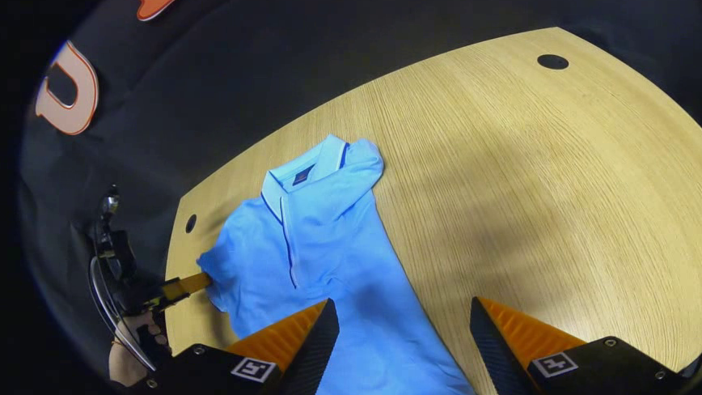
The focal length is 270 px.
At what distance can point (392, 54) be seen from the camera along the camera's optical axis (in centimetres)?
40.1

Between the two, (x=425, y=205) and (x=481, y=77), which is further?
(x=481, y=77)

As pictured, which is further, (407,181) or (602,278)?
(407,181)

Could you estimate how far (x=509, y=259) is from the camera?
19.0cm

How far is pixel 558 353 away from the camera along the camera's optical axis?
0.054 m

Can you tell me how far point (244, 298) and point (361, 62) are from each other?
48.2 cm

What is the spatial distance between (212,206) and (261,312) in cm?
34.1

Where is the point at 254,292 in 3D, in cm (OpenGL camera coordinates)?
(-14.5, -15.2, -33.4)

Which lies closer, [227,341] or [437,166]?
[437,166]

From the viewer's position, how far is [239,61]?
340mm

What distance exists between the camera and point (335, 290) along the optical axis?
0.861 feet

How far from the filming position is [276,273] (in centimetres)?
33.0

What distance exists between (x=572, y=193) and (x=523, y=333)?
7.22 inches

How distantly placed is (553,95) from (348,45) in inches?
13.06

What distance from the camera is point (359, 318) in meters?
0.233

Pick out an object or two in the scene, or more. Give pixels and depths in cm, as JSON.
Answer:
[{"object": "collar", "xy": [306, 172], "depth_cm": 40.1}]

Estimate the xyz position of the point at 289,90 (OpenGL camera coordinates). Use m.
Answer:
(-0.124, 0.228, -0.447)

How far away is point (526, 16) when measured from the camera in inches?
11.19
